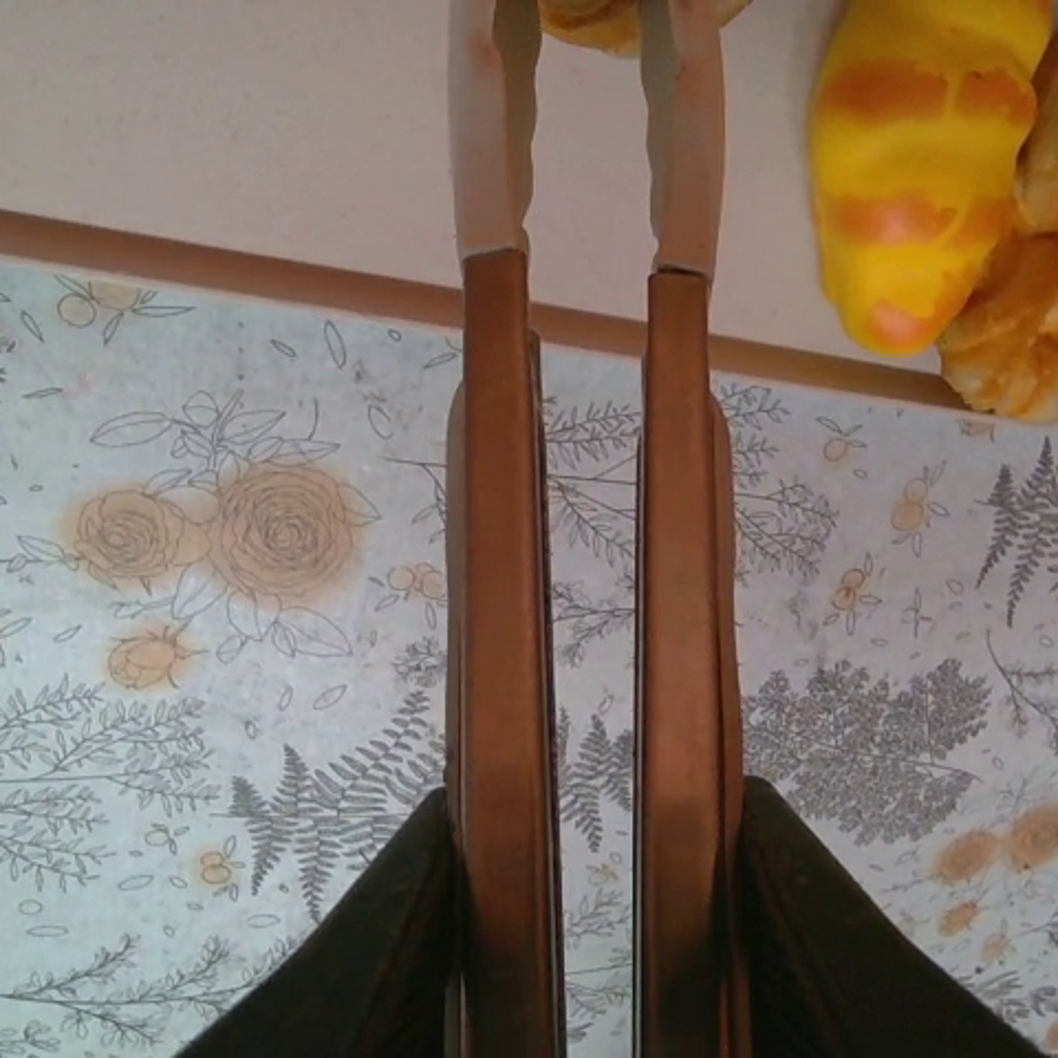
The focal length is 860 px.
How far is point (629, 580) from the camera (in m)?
0.287
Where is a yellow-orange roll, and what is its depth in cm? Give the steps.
Pixel: (924, 155)
Edges: (809, 147), (1012, 187)
Span in pixels = sqrt((1012 - 809)^2 + (187 - 147)^2) = 207 px
Real span: about 5.5 cm
Distance from the camera = focal length * real span / span in pixels = 860 * 5.5 / 207 = 22.9 cm
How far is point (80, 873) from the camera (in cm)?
27.3
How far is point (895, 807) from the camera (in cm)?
36.4
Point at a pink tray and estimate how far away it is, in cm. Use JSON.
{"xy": [197, 133], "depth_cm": 20.5}
